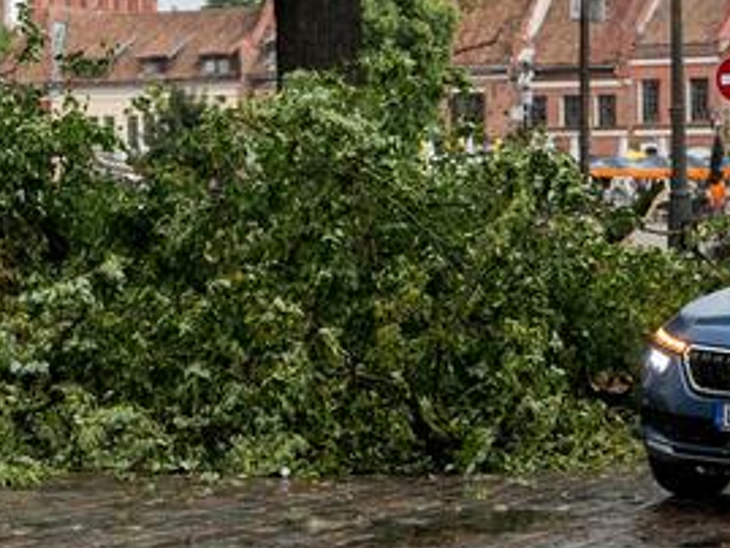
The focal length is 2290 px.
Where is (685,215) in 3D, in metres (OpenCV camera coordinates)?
(4.38, -0.80, 31.25)

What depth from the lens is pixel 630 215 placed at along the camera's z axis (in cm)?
1556

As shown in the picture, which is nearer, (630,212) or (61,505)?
(61,505)

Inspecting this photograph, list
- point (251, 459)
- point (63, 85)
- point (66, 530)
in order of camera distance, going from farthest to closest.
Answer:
point (63, 85)
point (251, 459)
point (66, 530)

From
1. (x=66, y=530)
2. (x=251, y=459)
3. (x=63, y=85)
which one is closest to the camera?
(x=66, y=530)

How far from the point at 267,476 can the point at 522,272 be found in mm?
2111

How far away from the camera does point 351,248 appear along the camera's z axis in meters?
14.3

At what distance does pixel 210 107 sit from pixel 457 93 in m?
1.96

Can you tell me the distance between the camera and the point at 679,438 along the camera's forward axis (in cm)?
1171

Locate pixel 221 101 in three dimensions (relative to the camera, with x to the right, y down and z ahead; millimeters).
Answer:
(-943, -1130, 15059)

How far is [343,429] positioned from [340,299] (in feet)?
2.94

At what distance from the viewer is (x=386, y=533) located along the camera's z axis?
36.6 feet

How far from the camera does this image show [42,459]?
45.7 ft

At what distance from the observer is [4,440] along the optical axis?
13804 mm

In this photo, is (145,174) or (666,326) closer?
(666,326)

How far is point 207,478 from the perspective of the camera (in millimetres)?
13254

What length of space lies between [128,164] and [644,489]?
4.89 meters

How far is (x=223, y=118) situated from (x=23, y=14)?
71.0 inches

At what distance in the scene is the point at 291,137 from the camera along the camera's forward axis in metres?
14.7

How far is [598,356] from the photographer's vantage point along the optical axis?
14.8 metres

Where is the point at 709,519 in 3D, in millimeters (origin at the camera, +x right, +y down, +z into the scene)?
(1729, 1232, 11469)

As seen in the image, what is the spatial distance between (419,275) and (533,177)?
1599 mm

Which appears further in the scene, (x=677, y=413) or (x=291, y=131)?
(x=291, y=131)
